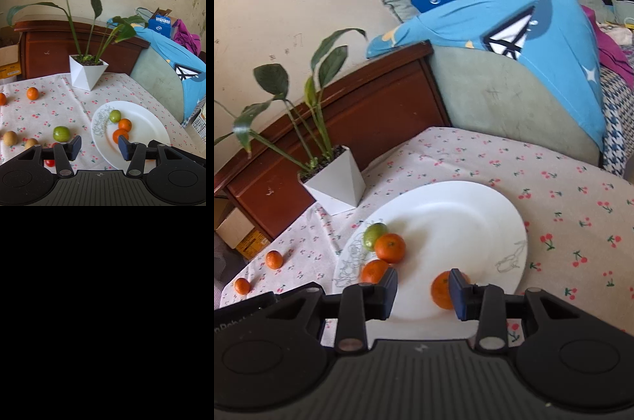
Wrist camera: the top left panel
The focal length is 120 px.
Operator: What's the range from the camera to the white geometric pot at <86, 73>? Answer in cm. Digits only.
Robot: 29.3
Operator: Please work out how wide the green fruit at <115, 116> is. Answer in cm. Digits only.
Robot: 2.8
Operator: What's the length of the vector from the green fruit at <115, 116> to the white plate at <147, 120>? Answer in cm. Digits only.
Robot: 11.2
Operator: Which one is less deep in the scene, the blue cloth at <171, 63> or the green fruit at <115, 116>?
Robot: green fruit
